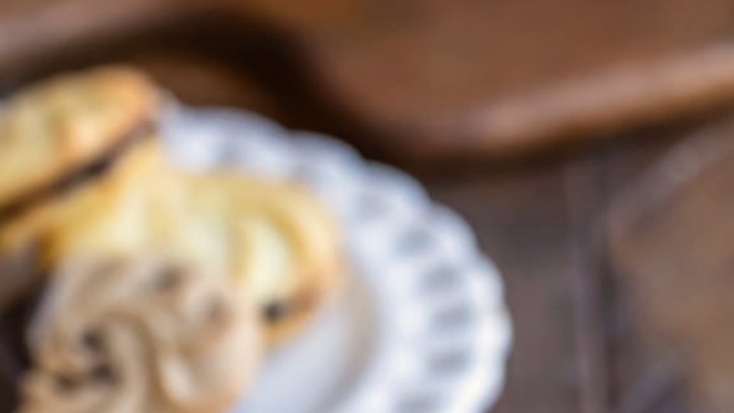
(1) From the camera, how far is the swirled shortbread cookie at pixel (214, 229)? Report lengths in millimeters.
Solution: Close to 685 mm.
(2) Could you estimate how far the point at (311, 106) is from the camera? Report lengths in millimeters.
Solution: The point at (311, 106) sits about 760 mm away.
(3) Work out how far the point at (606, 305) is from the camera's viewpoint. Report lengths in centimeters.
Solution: 70.8 cm.
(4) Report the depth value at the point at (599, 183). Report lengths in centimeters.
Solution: Maybe 74.5 cm.
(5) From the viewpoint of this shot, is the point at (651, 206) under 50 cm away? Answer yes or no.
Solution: no
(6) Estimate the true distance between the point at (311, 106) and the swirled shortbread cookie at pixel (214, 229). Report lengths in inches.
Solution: Approximately 3.3 in.
